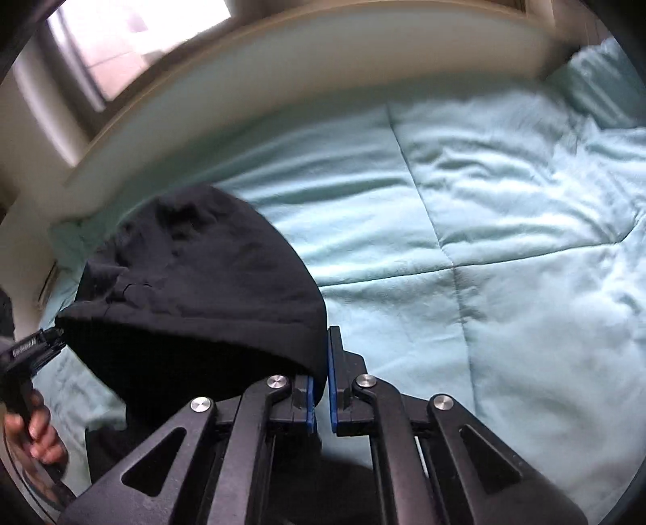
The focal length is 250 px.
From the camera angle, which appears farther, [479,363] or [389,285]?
[389,285]

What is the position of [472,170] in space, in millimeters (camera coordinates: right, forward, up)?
(172, 230, 113)

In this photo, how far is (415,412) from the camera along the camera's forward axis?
0.065 metres

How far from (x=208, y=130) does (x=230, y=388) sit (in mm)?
420

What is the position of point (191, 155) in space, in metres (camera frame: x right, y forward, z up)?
(-0.229, 0.363, 0.200)

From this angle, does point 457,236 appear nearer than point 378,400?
No

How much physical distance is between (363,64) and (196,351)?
42.0 centimetres

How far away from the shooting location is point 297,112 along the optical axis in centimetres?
31.3

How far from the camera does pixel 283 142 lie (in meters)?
0.306

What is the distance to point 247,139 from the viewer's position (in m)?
0.329

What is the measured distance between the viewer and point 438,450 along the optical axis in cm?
4.9

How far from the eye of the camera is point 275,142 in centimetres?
31.0

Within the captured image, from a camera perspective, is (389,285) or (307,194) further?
(307,194)

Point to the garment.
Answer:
(194,282)

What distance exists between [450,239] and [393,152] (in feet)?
0.412

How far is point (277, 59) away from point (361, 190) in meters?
0.257

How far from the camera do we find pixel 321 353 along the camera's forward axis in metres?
0.104

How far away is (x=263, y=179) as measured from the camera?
0.993 feet
